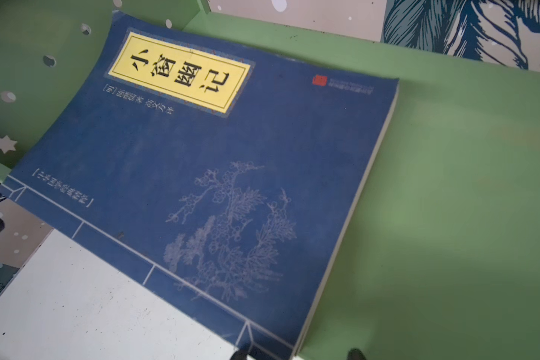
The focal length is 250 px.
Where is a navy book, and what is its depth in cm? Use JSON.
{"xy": [199, 165], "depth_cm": 12.6}
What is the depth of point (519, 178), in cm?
12.8
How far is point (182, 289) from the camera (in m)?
0.106
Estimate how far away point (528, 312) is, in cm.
10.4
